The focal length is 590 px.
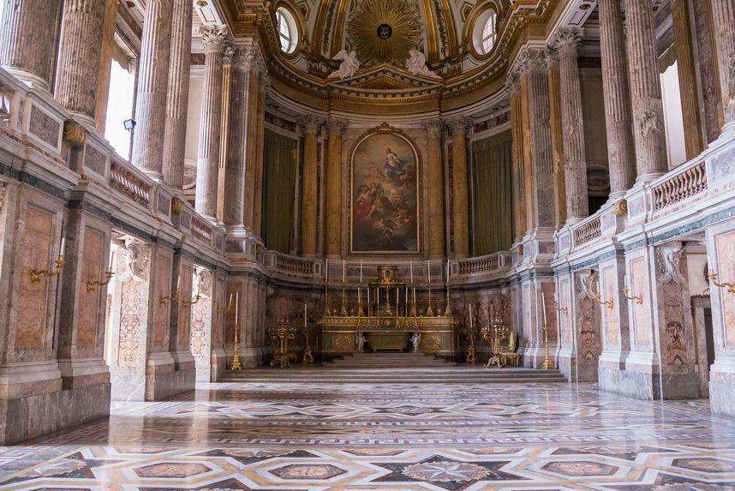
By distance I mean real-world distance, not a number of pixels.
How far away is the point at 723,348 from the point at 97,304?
9967mm

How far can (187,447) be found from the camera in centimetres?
647

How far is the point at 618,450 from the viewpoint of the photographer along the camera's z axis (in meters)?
6.16

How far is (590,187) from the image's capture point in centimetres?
1925

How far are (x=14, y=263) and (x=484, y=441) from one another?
6.00 metres

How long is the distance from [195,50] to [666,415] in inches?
727

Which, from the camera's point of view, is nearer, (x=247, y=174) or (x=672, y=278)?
(x=672, y=278)

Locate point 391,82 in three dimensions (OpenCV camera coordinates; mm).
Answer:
(985, -6789, 24526)

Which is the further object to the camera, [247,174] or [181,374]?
[247,174]

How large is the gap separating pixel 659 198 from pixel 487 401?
205 inches

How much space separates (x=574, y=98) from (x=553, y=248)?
4380 mm

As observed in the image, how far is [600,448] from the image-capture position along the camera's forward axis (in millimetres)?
6245

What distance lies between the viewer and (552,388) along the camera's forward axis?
13291mm

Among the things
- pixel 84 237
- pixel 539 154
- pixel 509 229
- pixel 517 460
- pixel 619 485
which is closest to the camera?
pixel 619 485

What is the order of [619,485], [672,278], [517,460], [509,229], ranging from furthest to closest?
[509,229] → [672,278] → [517,460] → [619,485]

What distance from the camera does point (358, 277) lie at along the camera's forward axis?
2325 centimetres

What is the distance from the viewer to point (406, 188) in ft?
80.2

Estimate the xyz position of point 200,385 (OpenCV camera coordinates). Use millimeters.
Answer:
(-4066, 3390, 14494)

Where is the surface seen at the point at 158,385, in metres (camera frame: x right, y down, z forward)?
(-3.99, 2.67, 11.43)

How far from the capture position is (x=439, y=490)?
468 centimetres

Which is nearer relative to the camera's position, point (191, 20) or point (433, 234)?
point (191, 20)

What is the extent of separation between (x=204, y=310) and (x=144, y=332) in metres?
4.45

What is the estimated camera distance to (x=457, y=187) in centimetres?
2399
